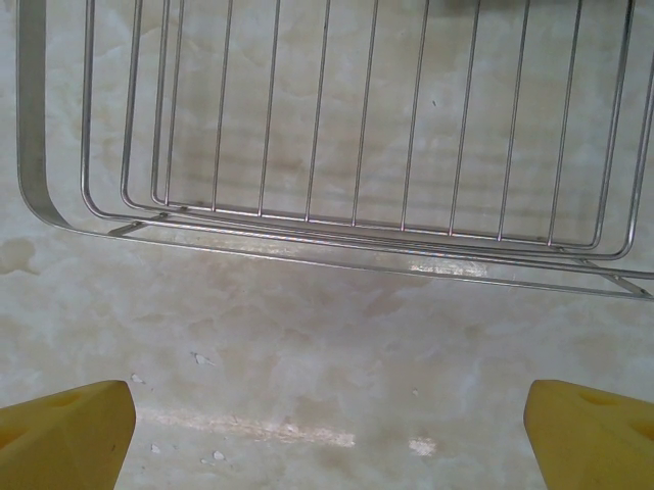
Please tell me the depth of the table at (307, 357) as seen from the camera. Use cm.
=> I'd estimate 28.3 cm.
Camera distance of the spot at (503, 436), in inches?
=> Roughly 10.9 in from the viewpoint.
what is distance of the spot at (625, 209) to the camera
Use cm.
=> 26.3 cm from the camera.
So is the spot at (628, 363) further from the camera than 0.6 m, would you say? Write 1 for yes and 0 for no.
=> 0
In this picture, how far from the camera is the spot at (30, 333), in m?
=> Roughly 0.295 m.
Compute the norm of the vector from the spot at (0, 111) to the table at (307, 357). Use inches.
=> Roughly 11.1 in in a straight line.
